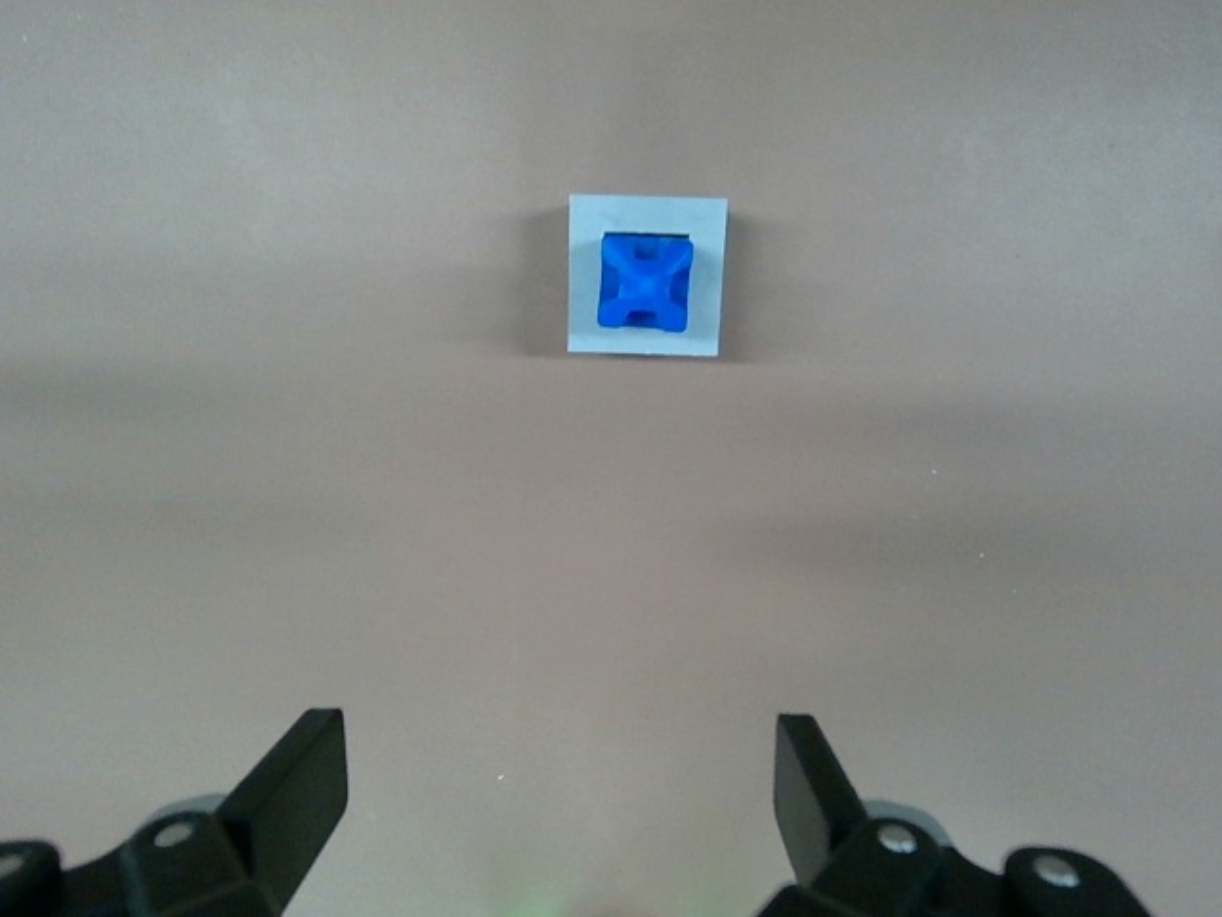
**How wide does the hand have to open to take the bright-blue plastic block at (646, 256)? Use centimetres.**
Roughly 8.8 cm

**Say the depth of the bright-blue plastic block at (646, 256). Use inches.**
Roughly 16.8 in

